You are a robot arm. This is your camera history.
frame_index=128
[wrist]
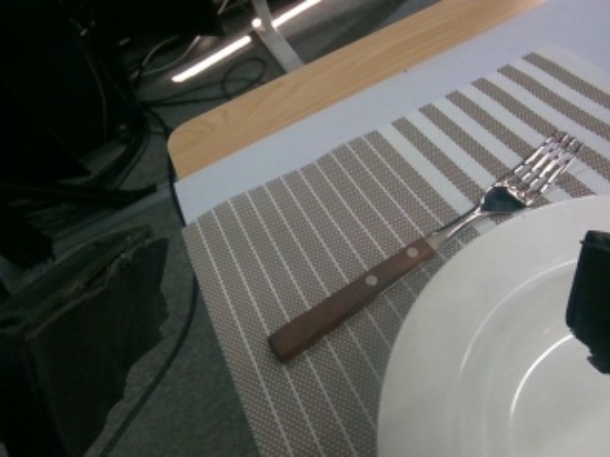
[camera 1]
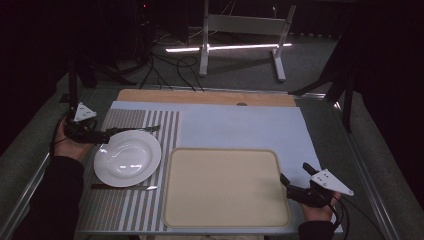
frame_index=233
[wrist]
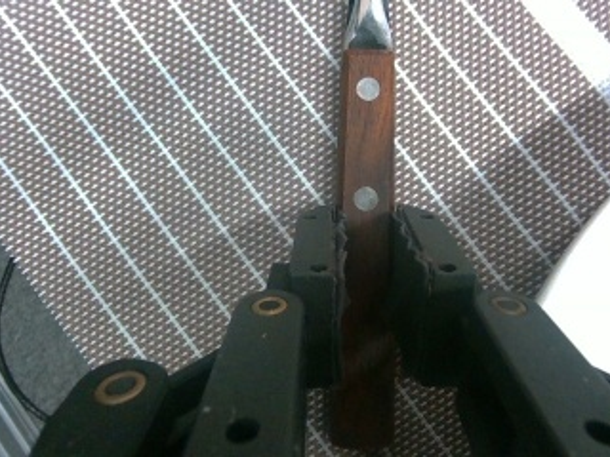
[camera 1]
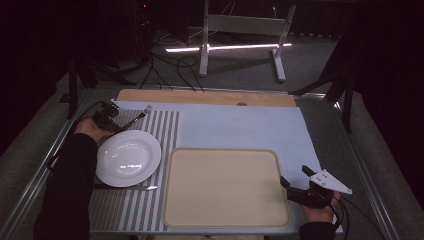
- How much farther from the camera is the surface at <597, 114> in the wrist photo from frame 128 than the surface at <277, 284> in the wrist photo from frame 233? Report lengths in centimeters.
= 16.7
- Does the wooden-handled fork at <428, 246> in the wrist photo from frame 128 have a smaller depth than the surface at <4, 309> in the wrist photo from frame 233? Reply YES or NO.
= YES
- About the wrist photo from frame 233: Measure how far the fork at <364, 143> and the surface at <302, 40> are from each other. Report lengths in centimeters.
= 4.0
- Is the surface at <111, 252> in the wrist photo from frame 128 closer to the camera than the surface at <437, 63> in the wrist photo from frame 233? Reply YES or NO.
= YES
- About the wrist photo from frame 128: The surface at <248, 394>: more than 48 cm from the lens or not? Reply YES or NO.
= NO
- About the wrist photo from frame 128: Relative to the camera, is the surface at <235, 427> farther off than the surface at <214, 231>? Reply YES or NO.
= YES
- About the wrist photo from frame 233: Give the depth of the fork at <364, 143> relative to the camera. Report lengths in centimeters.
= 9.0
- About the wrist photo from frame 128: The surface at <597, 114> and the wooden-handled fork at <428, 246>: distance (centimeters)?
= 14.8
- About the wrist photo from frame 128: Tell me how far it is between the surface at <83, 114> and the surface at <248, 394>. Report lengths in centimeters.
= 125.5
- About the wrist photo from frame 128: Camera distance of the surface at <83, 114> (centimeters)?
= 122.1
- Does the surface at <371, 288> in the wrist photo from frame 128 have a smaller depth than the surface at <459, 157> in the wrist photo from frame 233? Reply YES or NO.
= NO
